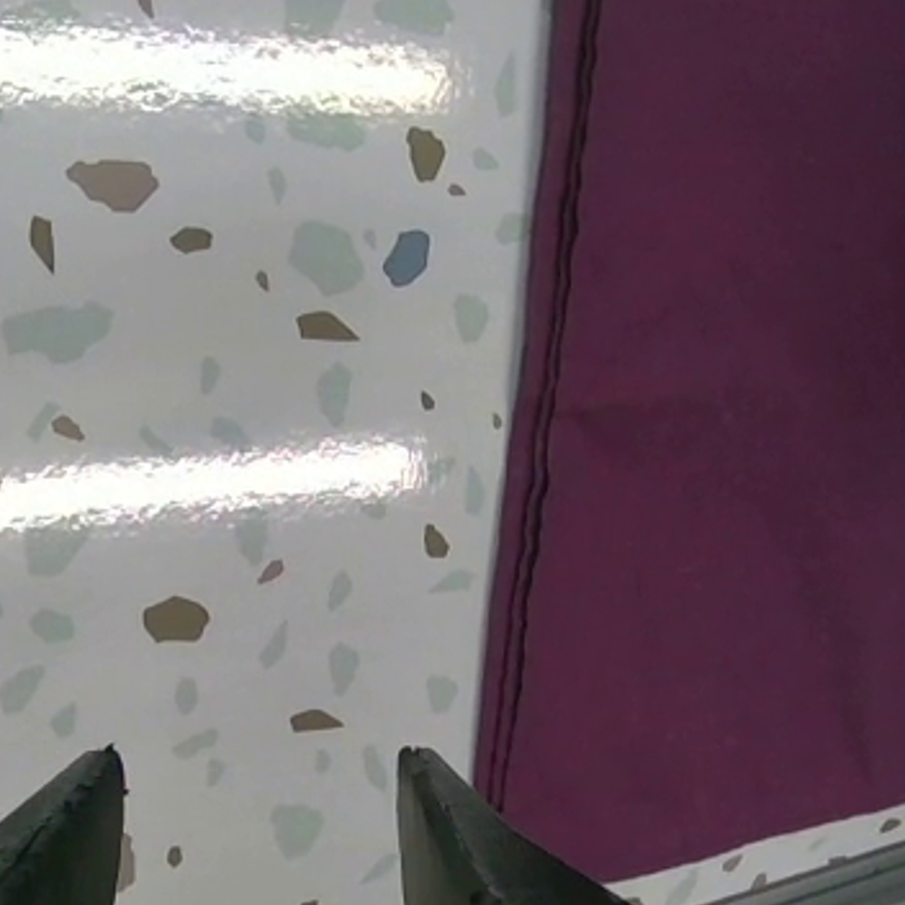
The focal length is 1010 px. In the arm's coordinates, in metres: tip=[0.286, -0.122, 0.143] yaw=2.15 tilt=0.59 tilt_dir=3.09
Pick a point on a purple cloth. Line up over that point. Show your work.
Purple cloth: pixel (806, 592)
Going straight down, the gripper lands at: (93, 516)
Gap right in the image: about 0.260 m
Gap up in the image: about -0.057 m
Image right, in the arm's axes = (cos(yaw), sin(yaw)) = (cos(2.15), sin(2.15)) = (-0.547, 0.837)
Image up, in the arm's axes = (-sin(yaw), cos(yaw)) = (-0.837, -0.547)
Move = gap right * image right + gap up * image up = 0.260 * (-0.547, 0.837) + (-0.057) * (-0.837, -0.547) = (-0.095, 0.249) m
New position = tip + move = (0.286, -0.122) + (-0.095, 0.249) = (0.191, 0.127) m
Length of the move = sqrt((-0.095)^2 + 0.249^2) = 0.267 m
Lined up already (within 0.02 m)? 0.267 >= 0.02, so no
